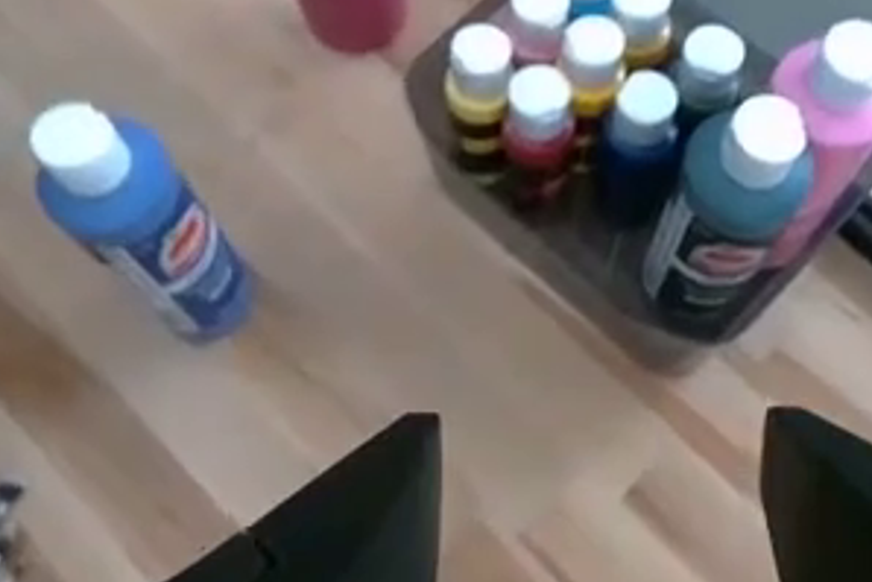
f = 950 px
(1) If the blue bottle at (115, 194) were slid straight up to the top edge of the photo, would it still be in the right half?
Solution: no
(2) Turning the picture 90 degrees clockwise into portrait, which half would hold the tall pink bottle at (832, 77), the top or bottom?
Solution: bottom
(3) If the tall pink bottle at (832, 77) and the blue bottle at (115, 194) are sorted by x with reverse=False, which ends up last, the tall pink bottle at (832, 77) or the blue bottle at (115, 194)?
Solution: the tall pink bottle
